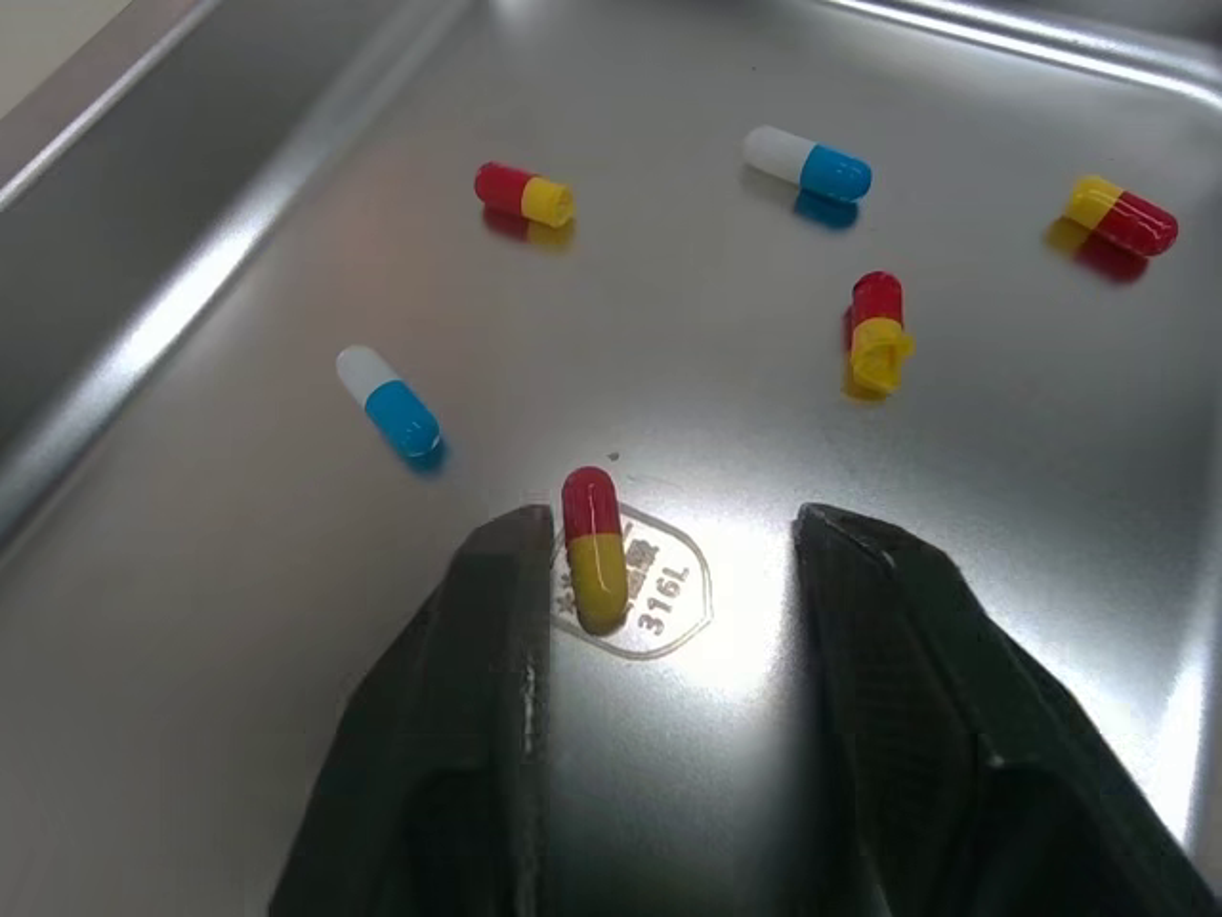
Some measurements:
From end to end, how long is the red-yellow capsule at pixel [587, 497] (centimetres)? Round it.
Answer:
2 cm
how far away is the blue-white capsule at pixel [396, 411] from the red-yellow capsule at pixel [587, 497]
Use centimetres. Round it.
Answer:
3 cm
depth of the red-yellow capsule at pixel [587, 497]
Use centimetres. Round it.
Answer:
10 cm
